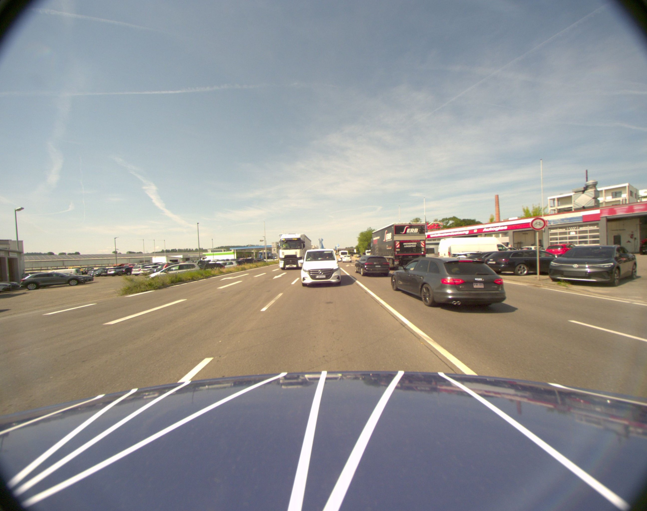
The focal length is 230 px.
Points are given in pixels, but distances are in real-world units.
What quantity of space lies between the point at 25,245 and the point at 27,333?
59.9m

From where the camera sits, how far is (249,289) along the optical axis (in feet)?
38.7

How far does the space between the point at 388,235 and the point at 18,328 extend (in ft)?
64.5

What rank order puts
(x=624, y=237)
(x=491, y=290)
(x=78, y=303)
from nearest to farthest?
(x=491, y=290) < (x=78, y=303) < (x=624, y=237)

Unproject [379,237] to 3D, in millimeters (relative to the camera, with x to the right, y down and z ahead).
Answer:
(5404, -2020, 22529)

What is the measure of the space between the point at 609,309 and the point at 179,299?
48.1 ft

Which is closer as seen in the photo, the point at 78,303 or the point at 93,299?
the point at 78,303

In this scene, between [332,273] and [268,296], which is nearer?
[268,296]

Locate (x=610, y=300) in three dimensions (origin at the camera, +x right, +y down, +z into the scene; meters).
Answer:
(9.45, 1.41, 7.52)

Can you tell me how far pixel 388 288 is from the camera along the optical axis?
10.6 meters

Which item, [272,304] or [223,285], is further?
[223,285]

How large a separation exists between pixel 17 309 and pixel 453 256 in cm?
2806

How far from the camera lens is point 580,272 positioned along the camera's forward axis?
9.18m

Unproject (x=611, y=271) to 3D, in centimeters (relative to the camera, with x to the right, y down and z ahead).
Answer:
(1101, 51, 873)

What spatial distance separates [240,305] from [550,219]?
4342 cm

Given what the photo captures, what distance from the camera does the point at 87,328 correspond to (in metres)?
5.90

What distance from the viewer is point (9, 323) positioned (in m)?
7.19

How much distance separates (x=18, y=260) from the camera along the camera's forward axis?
29101 millimetres

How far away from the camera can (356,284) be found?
1187cm

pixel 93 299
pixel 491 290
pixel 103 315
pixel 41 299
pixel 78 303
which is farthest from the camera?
pixel 41 299

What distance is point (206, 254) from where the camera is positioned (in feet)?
252

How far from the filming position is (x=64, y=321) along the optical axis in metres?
6.78

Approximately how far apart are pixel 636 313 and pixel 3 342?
15.6 meters
